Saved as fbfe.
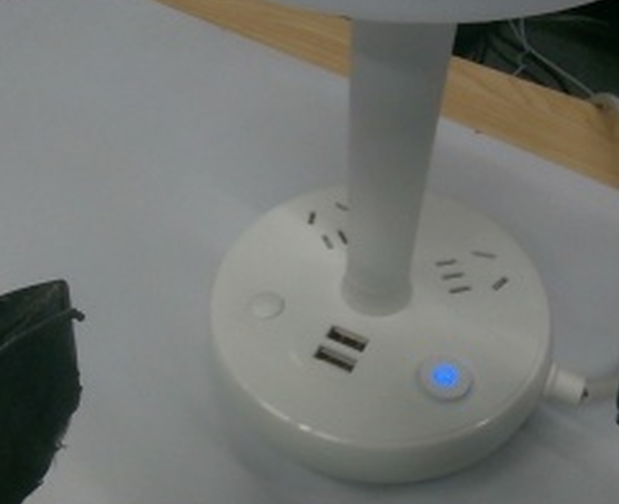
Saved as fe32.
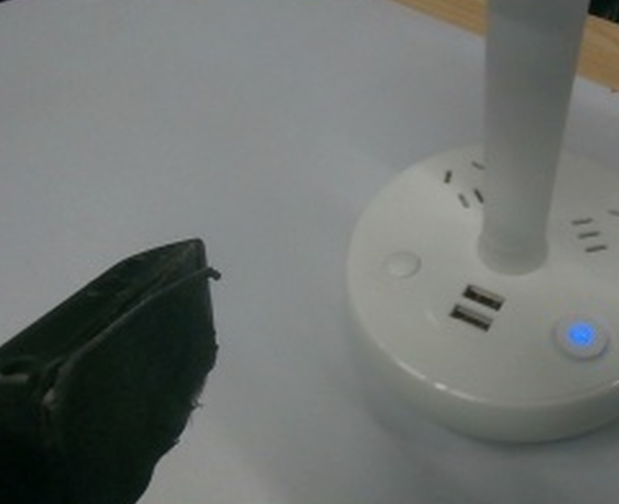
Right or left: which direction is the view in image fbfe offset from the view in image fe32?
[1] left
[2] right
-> [2] right
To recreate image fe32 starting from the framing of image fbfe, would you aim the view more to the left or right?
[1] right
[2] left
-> [2] left
